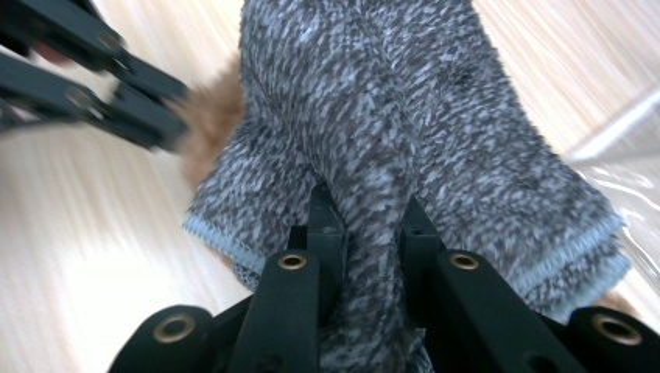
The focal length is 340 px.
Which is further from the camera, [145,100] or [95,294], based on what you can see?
[95,294]

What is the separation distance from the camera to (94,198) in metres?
0.201

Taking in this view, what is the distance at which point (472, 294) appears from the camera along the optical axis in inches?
2.39

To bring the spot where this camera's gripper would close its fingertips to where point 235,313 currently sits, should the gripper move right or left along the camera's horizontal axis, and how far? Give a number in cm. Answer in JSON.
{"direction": "left", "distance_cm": 2.8}

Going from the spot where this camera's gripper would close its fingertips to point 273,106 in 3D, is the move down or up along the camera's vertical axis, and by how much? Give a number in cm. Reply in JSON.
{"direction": "up", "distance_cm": 3.1}

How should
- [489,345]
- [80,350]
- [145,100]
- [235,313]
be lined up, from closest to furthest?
1. [489,345]
2. [235,313]
3. [145,100]
4. [80,350]

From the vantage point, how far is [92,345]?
0.179 metres

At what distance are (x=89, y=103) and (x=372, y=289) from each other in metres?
0.110

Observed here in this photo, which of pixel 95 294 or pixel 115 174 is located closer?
pixel 95 294

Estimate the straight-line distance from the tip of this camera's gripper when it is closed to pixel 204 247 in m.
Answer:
0.126

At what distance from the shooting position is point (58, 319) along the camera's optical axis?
18.0 centimetres

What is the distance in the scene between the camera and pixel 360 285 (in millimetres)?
78

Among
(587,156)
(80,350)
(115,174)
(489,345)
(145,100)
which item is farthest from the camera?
(587,156)

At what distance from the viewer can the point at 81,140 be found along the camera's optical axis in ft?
0.689

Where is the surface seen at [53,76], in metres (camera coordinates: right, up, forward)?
(-0.088, 0.035, 0.107)

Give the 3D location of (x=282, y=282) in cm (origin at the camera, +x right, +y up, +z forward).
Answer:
(-0.9, -1.8, 6.4)

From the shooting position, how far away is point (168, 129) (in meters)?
0.132

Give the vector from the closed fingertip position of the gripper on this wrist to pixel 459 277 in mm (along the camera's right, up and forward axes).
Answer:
(17, -11, -46)

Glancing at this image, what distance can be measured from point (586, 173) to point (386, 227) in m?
0.255

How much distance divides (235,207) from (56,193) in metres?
0.171

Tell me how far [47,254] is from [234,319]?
18.5 cm

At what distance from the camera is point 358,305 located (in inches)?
3.02

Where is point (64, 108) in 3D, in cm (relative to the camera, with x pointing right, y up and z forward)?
(-8.4, 2.5, 10.7)

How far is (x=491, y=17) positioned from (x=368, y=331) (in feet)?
1.015

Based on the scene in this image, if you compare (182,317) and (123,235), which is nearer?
(182,317)

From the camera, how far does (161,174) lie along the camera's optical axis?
21.1 cm

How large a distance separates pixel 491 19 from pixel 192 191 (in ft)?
0.922
